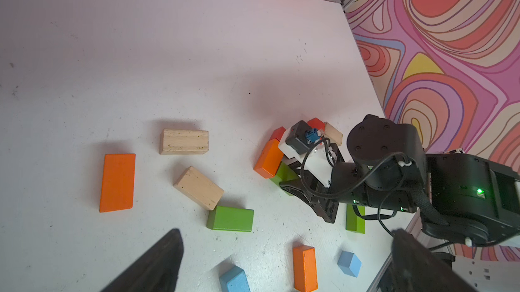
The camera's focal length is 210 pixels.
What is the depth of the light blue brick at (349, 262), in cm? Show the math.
Real size ≈ 4.3 cm
Edge pixels: (339, 259), (360, 267)
Size in the image = √((360 − 339)² + (267 − 259)²) = 22 px
Depth = focal length × real size ÷ size in the image = 210 × 4.3 ÷ 22 = 41.0 cm
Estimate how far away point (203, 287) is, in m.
0.284
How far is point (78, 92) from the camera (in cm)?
26.2
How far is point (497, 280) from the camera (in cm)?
36.5
